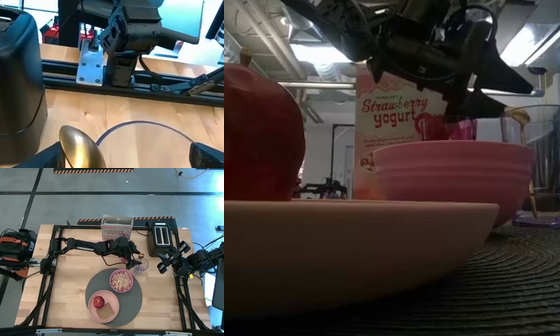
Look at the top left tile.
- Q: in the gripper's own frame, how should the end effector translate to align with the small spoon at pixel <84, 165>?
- left: 22 mm; down: 3 mm
